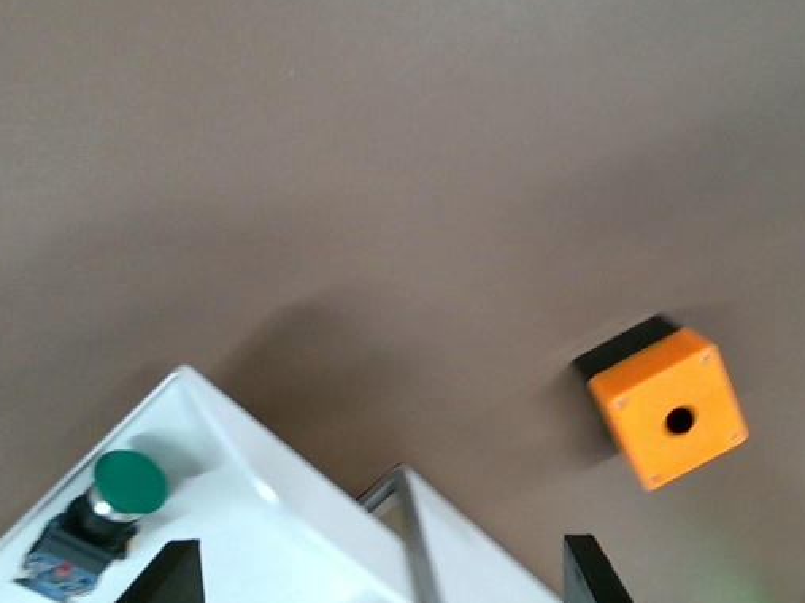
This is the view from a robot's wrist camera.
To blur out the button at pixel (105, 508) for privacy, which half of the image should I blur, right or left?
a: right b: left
b

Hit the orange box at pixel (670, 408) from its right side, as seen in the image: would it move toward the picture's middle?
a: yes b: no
a

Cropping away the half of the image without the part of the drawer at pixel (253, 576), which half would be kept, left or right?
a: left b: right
a

